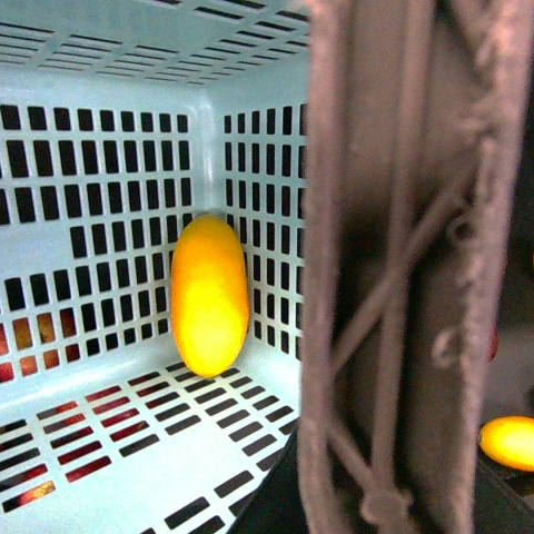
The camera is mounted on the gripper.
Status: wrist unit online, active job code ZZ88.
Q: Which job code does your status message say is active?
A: The active job code is ZZ88.
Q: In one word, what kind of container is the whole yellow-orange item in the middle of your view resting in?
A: Crate
Q: With the gripper opened to 0.04 metres, will the mango @ 209,296 fit between the fingers? Write 1 for yes and 0 for no.
A: 0
Q: For this image, determine the depth of the mango @ 209,296. Use m.
A: 0.297 metres
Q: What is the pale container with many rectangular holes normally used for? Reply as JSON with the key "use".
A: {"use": "holding and carrying items"}
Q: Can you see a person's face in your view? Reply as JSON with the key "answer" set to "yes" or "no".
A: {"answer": "no"}
